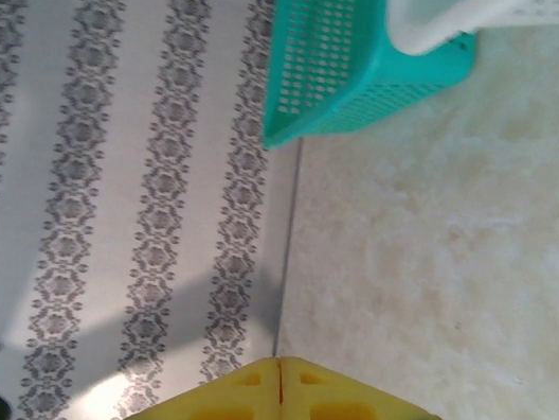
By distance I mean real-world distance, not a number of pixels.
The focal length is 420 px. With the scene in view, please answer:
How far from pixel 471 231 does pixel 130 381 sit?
58.1 cm

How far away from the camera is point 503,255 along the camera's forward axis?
273 mm

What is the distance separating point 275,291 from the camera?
73.8 cm

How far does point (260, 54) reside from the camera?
739mm

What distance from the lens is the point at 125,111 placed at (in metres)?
0.66

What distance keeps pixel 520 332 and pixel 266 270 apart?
51.2 cm

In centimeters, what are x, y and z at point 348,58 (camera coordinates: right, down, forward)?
(8.4, -18.3, 51.2)

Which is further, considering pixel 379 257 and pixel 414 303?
pixel 379 257

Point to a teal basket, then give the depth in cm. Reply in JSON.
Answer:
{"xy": [344, 58], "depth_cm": 51.1}

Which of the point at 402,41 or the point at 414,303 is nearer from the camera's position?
the point at 402,41

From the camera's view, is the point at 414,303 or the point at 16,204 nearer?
the point at 414,303

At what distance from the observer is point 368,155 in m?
0.46

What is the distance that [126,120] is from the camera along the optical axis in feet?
2.18

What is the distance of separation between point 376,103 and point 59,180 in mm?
501

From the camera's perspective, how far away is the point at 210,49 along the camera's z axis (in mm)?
710

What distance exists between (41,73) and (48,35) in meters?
0.06

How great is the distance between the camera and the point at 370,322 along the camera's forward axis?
413 mm

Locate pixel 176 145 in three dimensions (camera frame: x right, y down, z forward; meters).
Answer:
(-0.170, -0.105, 0.689)
